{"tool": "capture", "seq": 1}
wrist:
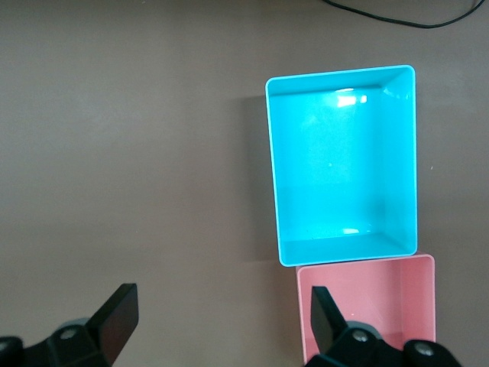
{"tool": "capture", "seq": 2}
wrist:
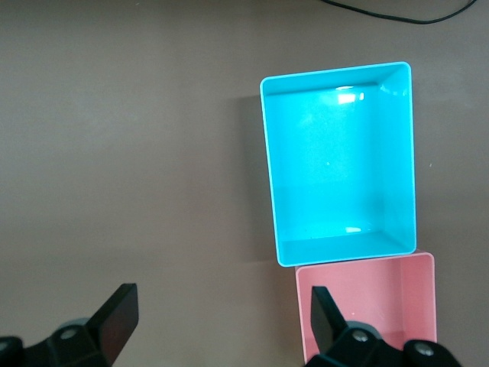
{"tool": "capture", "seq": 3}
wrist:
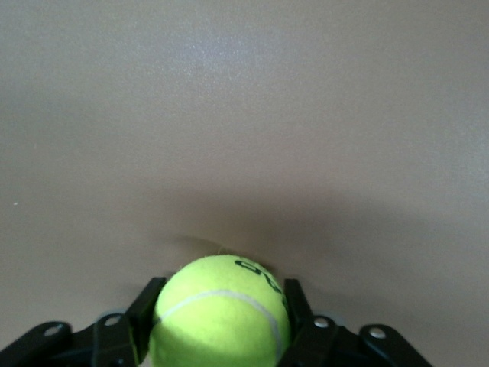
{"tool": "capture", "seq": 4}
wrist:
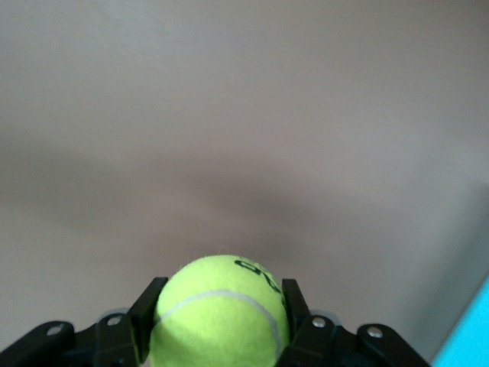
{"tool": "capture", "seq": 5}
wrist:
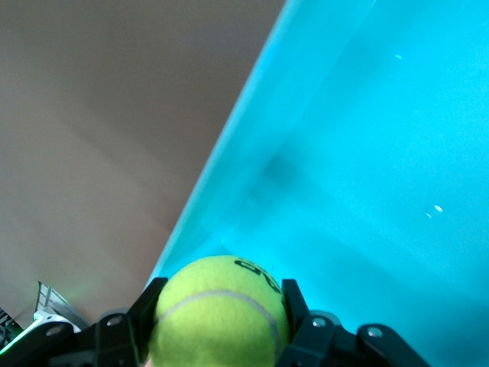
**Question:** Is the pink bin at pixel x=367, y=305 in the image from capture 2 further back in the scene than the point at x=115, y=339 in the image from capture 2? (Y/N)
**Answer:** Y

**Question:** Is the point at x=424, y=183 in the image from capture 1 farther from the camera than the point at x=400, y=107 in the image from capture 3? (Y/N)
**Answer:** Y

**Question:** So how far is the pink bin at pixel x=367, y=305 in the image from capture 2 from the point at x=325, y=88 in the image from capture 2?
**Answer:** 45.8 cm

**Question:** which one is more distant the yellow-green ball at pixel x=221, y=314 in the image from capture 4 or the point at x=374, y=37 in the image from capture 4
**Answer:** The point at x=374, y=37 in the image from capture 4

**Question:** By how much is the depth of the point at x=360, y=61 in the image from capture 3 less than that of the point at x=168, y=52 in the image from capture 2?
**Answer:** 41.9 cm

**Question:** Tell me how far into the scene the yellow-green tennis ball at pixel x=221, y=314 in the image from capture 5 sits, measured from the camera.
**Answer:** 12.1 cm

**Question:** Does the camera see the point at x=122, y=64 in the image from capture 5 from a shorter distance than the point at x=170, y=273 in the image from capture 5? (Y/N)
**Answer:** Y

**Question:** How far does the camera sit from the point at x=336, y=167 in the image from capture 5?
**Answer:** 21.9 cm

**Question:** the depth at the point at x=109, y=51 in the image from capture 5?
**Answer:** 25.5 cm

